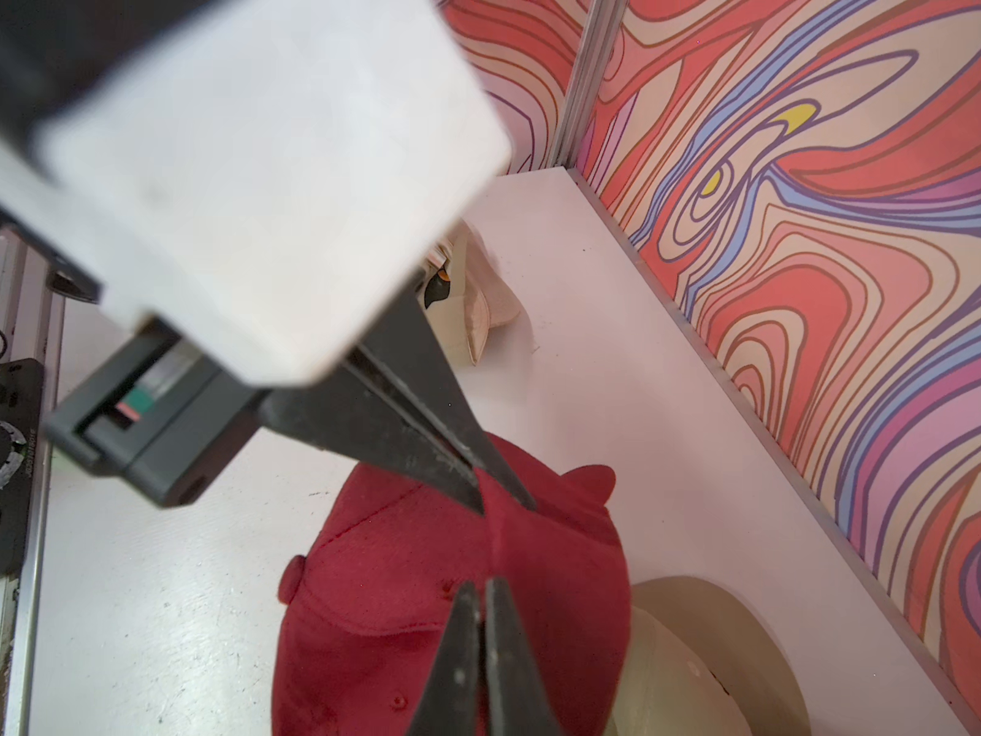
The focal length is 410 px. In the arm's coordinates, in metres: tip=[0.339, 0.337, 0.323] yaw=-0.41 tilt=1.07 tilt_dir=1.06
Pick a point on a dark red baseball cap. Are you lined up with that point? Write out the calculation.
Dark red baseball cap: at (398, 548)
Spot straight below the gripper: (423, 647)
Error right in the image: about -0.023 m
Error up in the image: about 0.020 m
Image right, in the arm's axes = (cos(yaw), sin(yaw)) = (cos(-0.41), sin(-0.41)) = (0.917, -0.399)
Image up, in the arm's axes = (-sin(yaw), cos(yaw)) = (0.399, 0.917)
Move = error right * image right + error up * image up = -0.023 * (0.917, -0.399) + 0.020 * (0.399, 0.917) = (-0.013, 0.028) m
Goal = tip + move = (0.339, 0.337) + (-0.013, 0.028) = (0.326, 0.365) m
Length of the move = sqrt((-0.013)^2 + 0.028^2) = 0.031 m
Lined up (within 0.02 m)? 0.031 >= 0.02, so no
